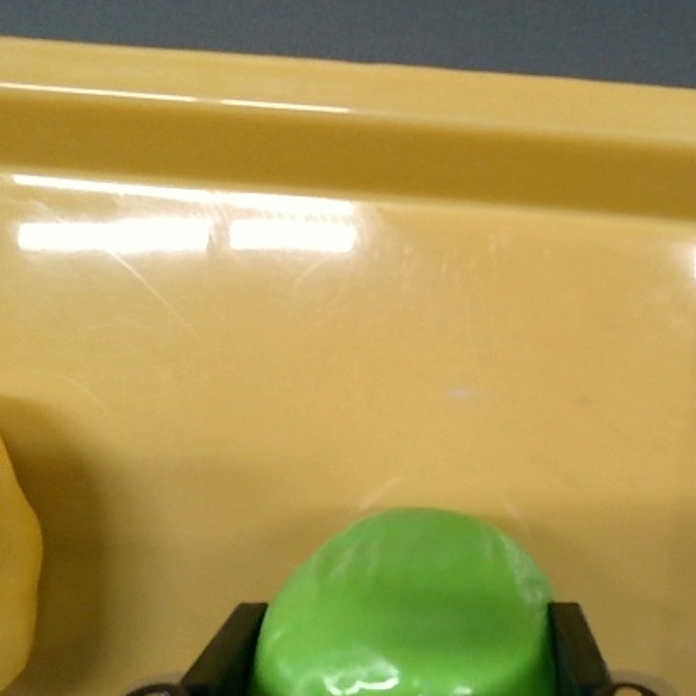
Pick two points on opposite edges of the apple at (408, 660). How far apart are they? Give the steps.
Actual size ≈ 5.9 cm
Edges: (254, 660), (554, 660)
Size in pixels = 554 − 254 = 300 px
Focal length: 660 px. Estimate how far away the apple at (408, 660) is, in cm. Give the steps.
Depth = focal length × actual size ÷ size in pixels = 660 × 5.9 ÷ 300 = 13.0 cm
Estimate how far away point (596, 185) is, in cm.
17.2
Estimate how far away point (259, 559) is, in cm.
18.9
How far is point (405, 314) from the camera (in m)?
0.18
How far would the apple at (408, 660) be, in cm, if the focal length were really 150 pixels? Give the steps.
Depth = focal length × actual size ÷ size in pixels = 150 × 5.9 ÷ 300 = 3.0 cm
